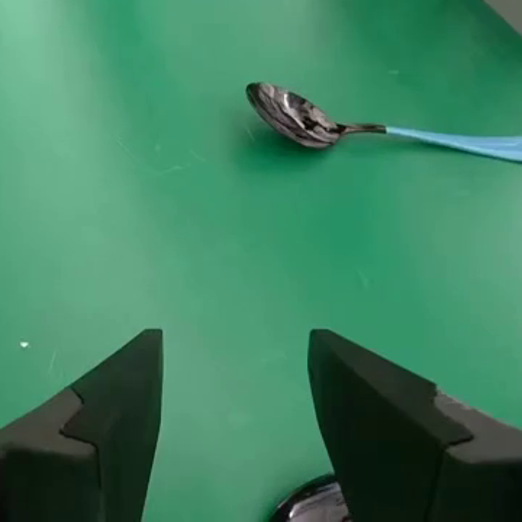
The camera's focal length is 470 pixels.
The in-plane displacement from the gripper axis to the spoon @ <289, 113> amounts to 1.6 inches to the right and 1.7 inches up.
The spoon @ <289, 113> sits 7.1 inches from the gripper's fingertips.
